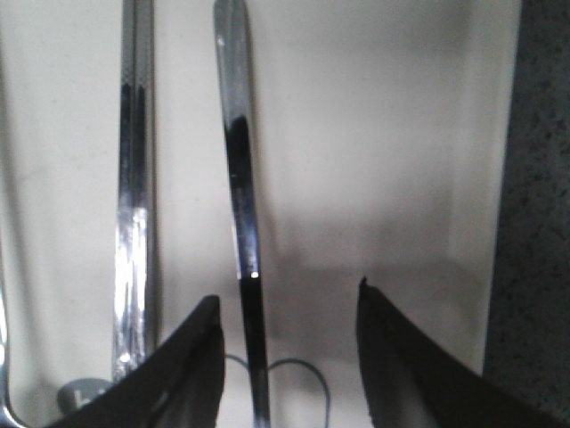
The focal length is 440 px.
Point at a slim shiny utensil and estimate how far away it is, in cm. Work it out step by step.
Position in the image: (135, 260)
Edge pixels: (119, 190), (153, 191)
Size in the image = √((153 − 119)² + (191 − 190)²) = 34 px
Real size ≈ 1.0 cm
Depth = focal length × real size / size in the image = 440 × 1.0 / 34 = 12.9 cm
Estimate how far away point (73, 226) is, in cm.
13.9
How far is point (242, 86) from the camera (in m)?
0.129
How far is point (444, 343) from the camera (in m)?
0.131
